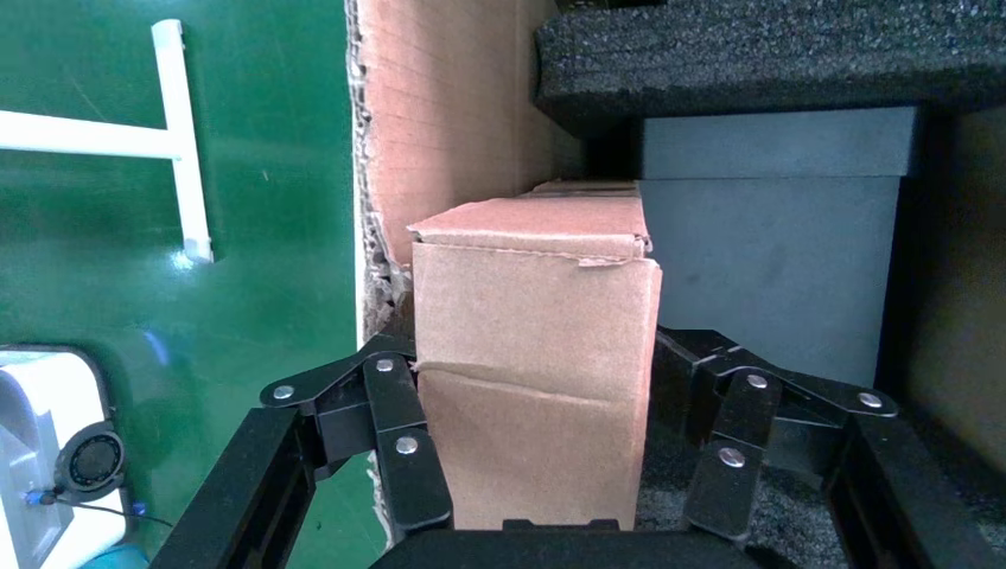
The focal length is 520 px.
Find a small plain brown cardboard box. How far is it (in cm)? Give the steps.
Location: (539, 277)
Edges: (418, 356), (650, 356)
Size in the image = 650 - 418 = 232 px
Real size ≈ 5.9 cm
Distance = focal length × real size / size in the image = 520 × 5.9 / 232 = 13.2 cm
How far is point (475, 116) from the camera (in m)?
0.220
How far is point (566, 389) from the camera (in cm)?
12.7
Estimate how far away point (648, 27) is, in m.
0.243
